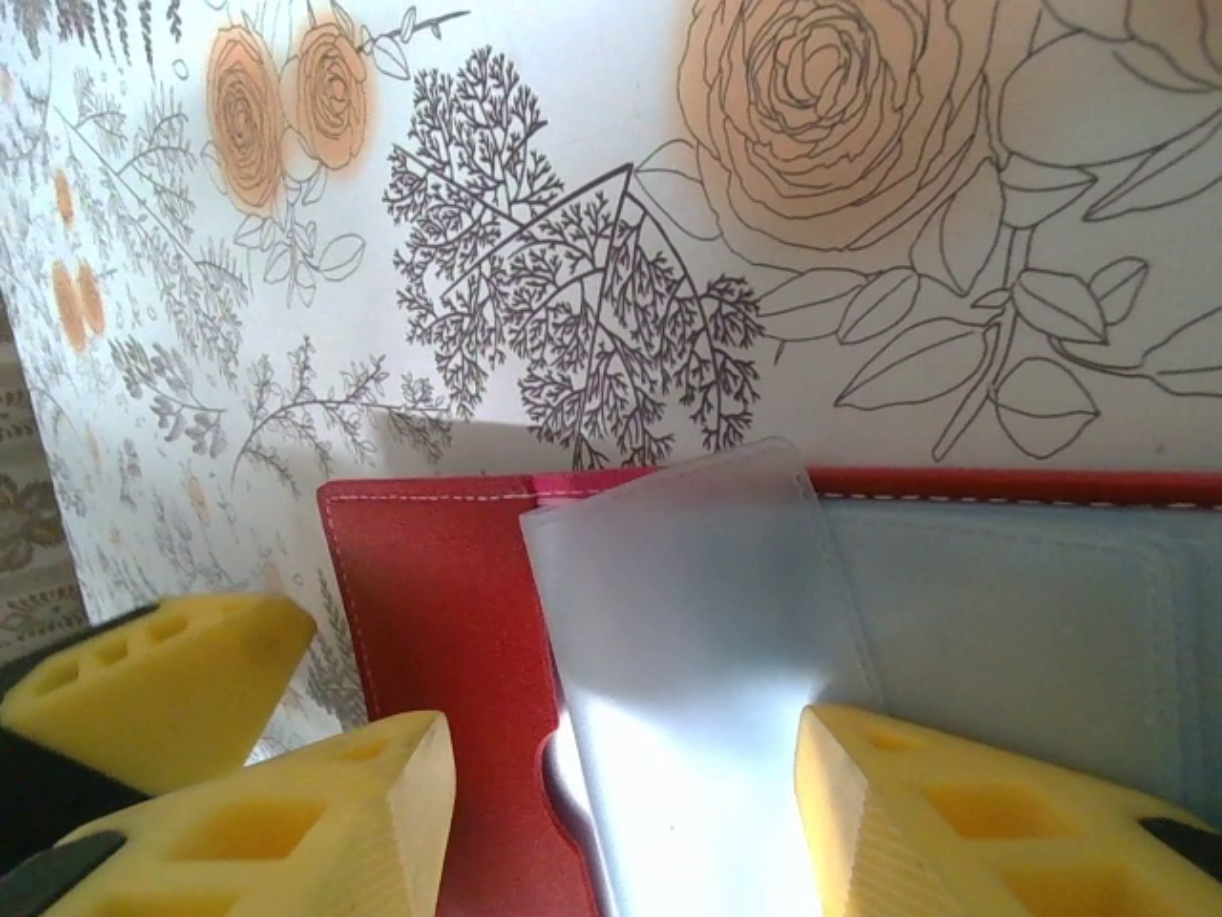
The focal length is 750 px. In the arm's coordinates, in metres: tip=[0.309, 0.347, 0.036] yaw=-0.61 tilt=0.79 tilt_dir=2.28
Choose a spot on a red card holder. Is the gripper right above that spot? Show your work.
Red card holder: at (430, 549)
Going straight down, the gripper lands at: (685, 702)
Gap right in the picture: about -0.057 m
Gap up in the picture: about 0.008 m
Picture right, in the arm's axes = (cos(yaw), sin(yaw)) = (cos(-0.61), sin(-0.61)) = (0.820, -0.573)
Picture up, in the arm's axes = (-sin(yaw), cos(yaw)) = (0.573, 0.820)
Move = gap right * picture right + gap up * picture up = -0.057 * (0.820, -0.573) + 0.008 * (0.573, 0.820) = (-0.042, 0.039) m
New position = tip + move = (0.309, 0.347) + (-0.042, 0.039) = (0.267, 0.386) m
Length of the move = sqrt((-0.042)^2 + 0.039^2) = 0.057 m
Lined up (within 0.02 m)? 0.057 >= 0.02, so no
